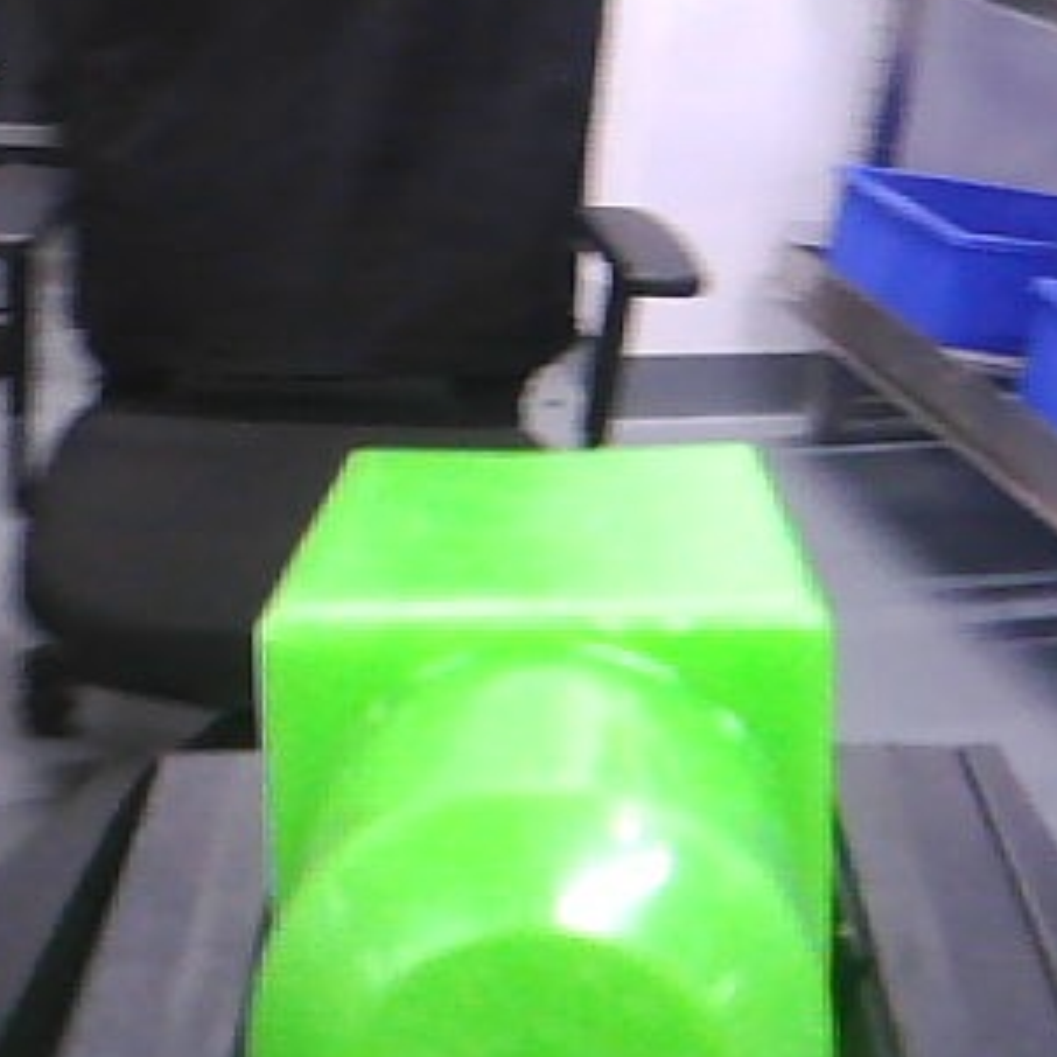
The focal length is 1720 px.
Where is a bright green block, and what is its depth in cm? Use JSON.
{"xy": [544, 624], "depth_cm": 9.1}
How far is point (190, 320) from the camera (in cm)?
171.4
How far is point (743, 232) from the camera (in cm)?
261.3
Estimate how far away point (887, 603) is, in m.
2.265
